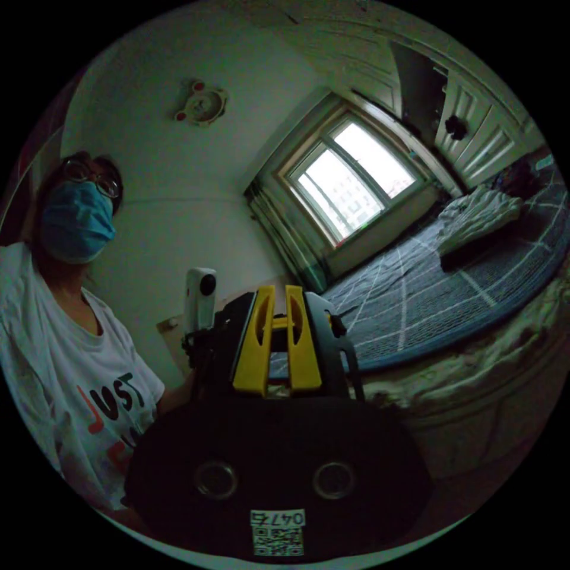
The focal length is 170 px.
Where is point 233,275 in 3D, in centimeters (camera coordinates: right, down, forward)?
(-81.9, -19.9, 257.6)

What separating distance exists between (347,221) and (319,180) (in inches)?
41.60

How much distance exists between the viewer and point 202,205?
280.7cm

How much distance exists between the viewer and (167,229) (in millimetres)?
2222

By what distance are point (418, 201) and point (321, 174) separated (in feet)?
6.428

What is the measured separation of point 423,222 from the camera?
1913 mm

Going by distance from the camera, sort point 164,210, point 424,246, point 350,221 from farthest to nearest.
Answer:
1. point 350,221
2. point 164,210
3. point 424,246

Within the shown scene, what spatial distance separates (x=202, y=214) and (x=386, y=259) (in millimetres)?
3076

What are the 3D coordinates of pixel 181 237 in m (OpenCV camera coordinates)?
(-1.655, -0.822, 2.329)

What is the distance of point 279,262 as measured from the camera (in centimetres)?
326.3

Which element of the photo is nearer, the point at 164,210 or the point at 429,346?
the point at 429,346

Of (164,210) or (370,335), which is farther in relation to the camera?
(164,210)

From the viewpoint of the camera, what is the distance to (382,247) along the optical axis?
8.049 feet

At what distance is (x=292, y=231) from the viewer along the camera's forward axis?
3140 mm

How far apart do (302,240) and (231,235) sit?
1.347 m

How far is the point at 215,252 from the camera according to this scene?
2.573 metres

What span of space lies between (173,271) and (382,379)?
8.360 feet

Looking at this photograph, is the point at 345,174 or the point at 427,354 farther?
the point at 345,174

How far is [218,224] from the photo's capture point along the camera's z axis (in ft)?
9.325

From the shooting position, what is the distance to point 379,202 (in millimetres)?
2470

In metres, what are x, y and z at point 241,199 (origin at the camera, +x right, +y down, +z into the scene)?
(-0.993, -2.068, 3.503)

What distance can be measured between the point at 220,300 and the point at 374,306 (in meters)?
2.012

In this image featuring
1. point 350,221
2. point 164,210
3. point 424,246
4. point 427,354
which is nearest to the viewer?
point 427,354
